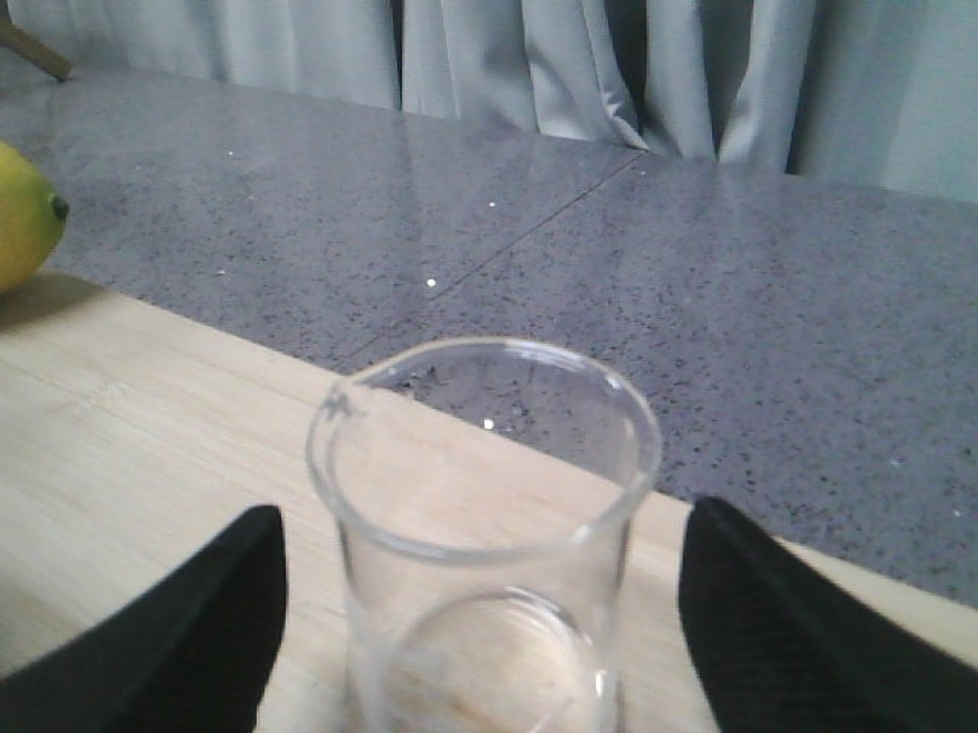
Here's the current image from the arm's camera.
Operator: what sideways move puts the gripper in line with the lemon?
(A) left 0.149 meters
(B) right 0.149 meters
Robot: (A) left 0.149 meters
Operator: After a 0.07 meters push forward along its pointing axis, is the end effector still shy of the lemon?
(A) Yes
(B) No
Robot: (A) Yes
Operator: wrist cam: the lemon above or below the jaws' center line, how far
(A) down 0.028 meters
(B) up 0.028 meters
Robot: (B) up 0.028 meters
